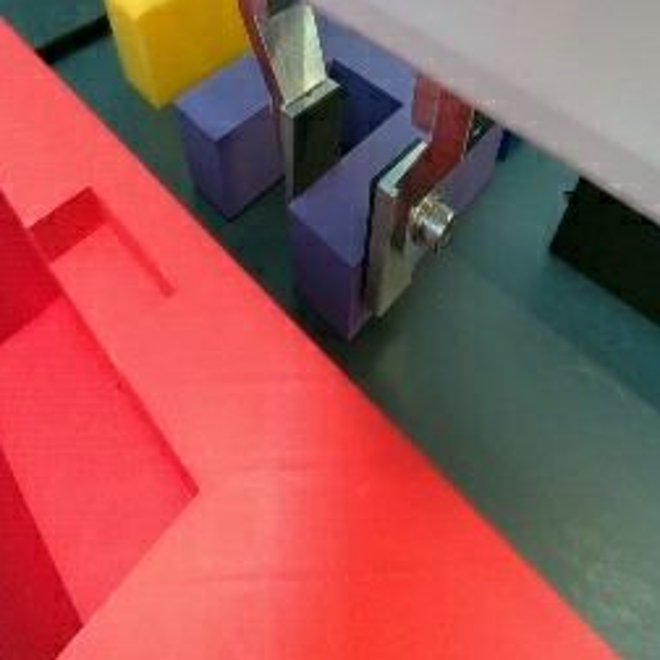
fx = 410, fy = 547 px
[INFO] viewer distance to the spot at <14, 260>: 12.8 cm
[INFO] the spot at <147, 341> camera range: 8.4 cm
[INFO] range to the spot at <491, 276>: 16.5 cm
